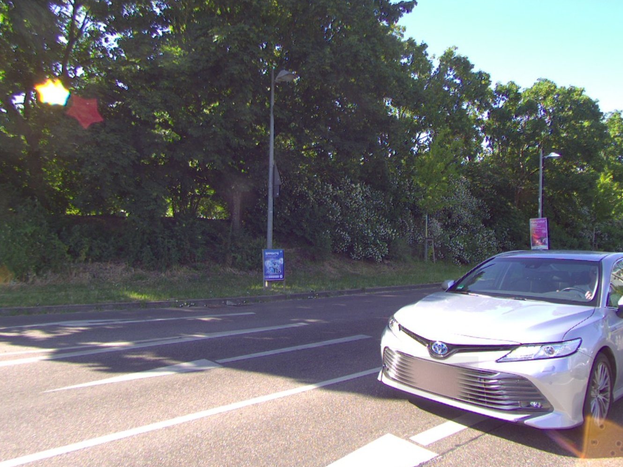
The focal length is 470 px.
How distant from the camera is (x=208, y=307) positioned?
34.7 ft

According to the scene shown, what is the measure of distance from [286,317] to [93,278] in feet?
21.0

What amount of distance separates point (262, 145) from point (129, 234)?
569 centimetres

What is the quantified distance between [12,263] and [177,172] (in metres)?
5.11

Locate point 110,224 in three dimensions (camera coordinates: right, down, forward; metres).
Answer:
(-7.06, -0.30, 15.89)

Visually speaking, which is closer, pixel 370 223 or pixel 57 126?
pixel 57 126

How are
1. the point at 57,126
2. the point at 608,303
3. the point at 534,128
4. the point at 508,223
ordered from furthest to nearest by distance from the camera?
the point at 508,223
the point at 534,128
the point at 57,126
the point at 608,303

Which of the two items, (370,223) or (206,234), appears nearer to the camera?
(206,234)

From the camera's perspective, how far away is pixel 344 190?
854 inches

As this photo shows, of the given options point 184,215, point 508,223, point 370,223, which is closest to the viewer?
point 184,215

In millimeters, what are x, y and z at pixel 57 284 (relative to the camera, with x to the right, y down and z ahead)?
(-6574, 1265, 11599)

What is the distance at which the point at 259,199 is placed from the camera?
1876 cm

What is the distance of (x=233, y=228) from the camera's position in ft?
54.4

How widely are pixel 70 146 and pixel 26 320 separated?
4687mm

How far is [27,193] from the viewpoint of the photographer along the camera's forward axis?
14948 mm

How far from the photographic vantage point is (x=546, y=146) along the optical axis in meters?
28.8

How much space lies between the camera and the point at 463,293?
5.01 meters

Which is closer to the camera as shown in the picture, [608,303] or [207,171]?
[608,303]

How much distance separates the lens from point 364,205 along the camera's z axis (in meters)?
21.7

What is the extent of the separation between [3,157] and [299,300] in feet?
32.9

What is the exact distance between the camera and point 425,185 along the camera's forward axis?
2321 cm

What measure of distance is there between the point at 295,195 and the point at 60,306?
1161cm

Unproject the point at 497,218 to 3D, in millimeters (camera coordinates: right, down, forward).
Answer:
(11997, -895, 31122)
